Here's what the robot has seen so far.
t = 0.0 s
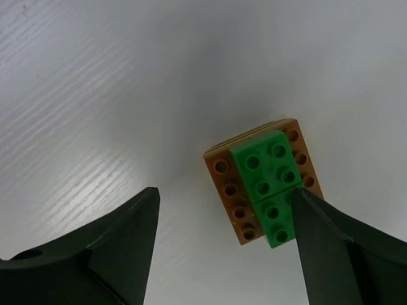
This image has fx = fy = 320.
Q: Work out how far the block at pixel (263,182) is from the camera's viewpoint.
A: 17.4cm
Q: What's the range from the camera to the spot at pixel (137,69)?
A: 20.5cm
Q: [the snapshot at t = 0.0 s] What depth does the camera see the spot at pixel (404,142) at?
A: 22.9cm
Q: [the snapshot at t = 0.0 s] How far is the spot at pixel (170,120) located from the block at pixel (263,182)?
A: 7.7cm
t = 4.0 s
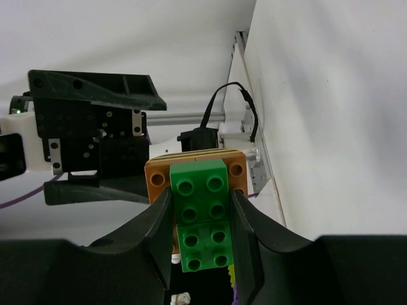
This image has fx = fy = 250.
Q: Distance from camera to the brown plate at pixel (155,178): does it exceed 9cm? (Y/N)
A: Y
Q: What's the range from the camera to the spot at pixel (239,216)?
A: 9.7cm
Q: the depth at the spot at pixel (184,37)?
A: 70.1cm
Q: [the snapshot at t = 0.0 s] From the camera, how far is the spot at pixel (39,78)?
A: 20.2cm
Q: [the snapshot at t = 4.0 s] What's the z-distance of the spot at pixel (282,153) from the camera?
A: 44.0cm
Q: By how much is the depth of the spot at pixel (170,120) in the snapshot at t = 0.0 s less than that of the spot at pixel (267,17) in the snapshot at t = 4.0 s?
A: 25.8cm
